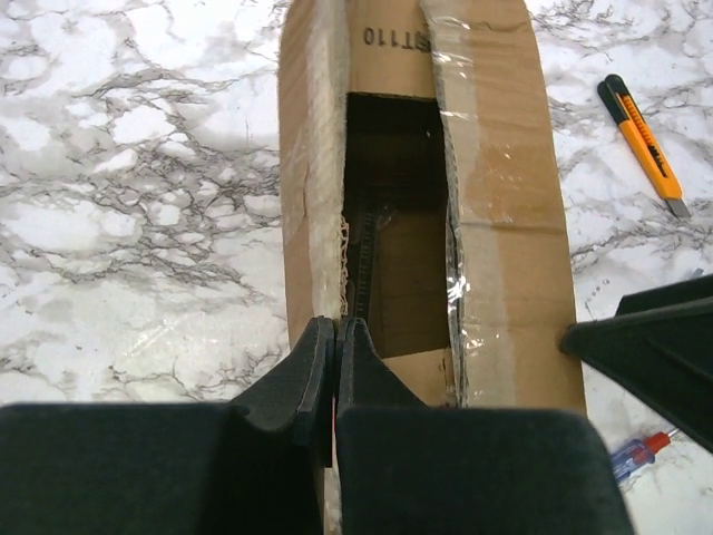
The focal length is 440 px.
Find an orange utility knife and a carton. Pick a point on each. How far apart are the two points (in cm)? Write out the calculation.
Orange utility knife: at (613, 89), depth: about 49.3 cm
Carton: at (464, 116), depth: about 22.3 cm
Offset in the image plane: about 26.9 cm
Depth offset = 49.3 - 22.3 = 27.0 cm
Distance = sqrt(offset in the image plane^2 + depth offset^2) = sqrt(26.9^2 + 27.0^2) = 38.1 cm
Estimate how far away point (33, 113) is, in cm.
41.7
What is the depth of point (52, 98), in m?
0.423
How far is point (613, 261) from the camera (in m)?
0.462
